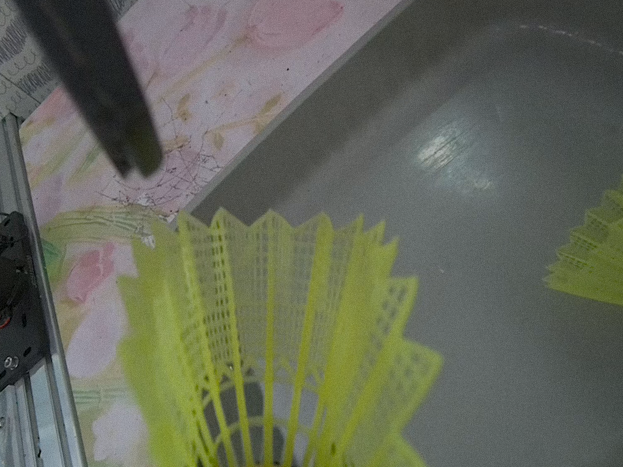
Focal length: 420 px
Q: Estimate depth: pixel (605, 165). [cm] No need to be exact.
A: 26 centimetres.
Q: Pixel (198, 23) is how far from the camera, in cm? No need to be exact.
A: 48 centimetres.
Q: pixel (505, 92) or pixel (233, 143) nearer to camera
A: Pixel (505, 92).
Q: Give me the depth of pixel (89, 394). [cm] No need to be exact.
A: 34 centimetres.
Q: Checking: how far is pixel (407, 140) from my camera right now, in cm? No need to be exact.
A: 32 centimetres.
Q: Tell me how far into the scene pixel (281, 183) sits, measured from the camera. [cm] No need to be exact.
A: 32 centimetres.
